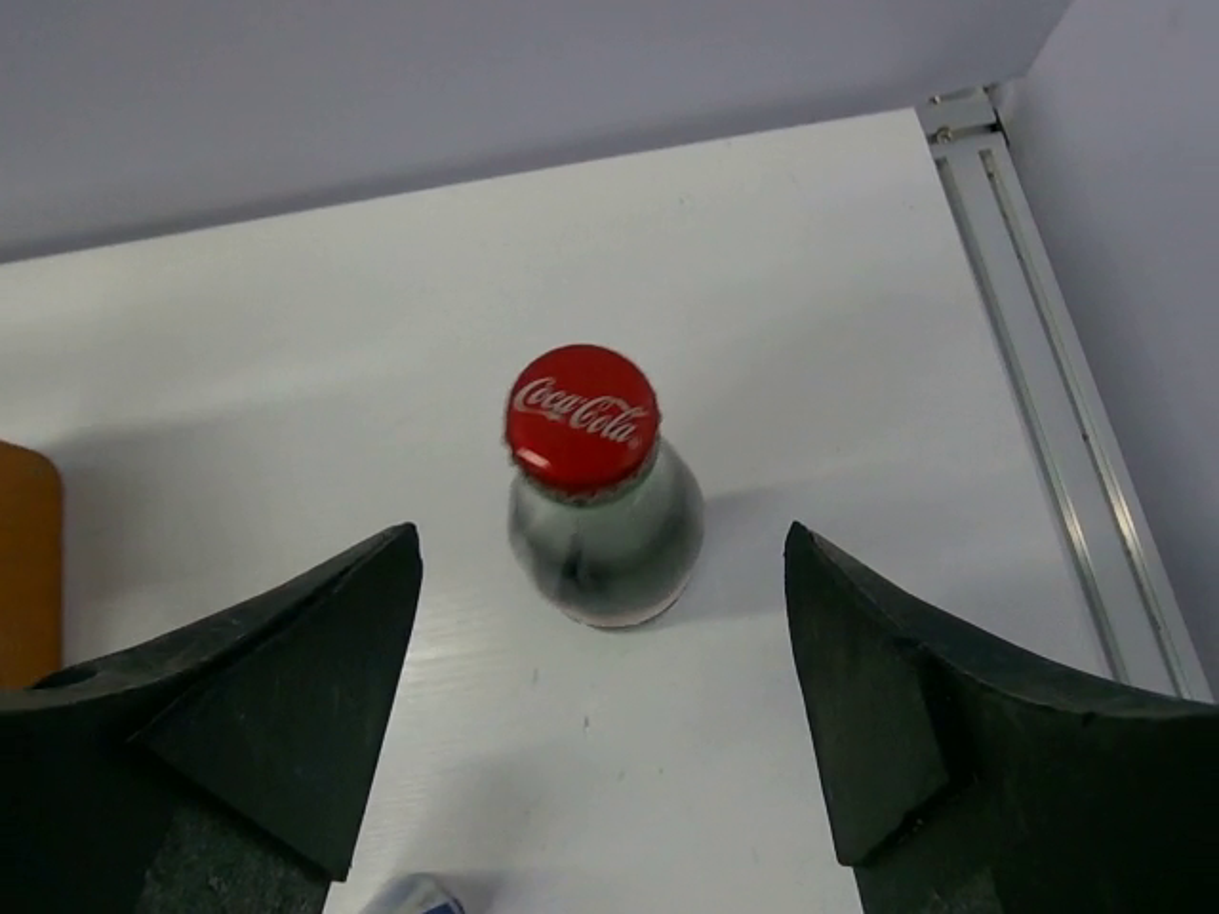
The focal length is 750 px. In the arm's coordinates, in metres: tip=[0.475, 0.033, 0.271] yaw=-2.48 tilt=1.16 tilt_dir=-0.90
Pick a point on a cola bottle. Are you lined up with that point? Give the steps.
Cola bottle: pixel (606, 503)
Where the gripper would land, going straight down: (597, 544)
Gap right in the image ≈ 0.003 m
Gap up in the image ≈ 0.004 m
Image right, in the arm's axes = (cos(yaw), sin(yaw)) = (cos(-2.48), sin(-2.48)) = (-0.789, -0.614)
Image up, in the arm's axes = (-sin(yaw), cos(yaw)) = (0.614, -0.789)
Move = gap right × image right + gap up × image up = 0.003 × (-0.789, -0.614) + 0.004 × (0.614, -0.789) = (0.000, -0.005) m
New position = tip + move = (0.475, 0.033) + (0.000, -0.005) = (0.475, 0.028) m
Distance to move = √(0.000² + (-0.005)²) = 0.005 m
Lined up (within 0.02 m)? 0.005 < 0.02, so yes
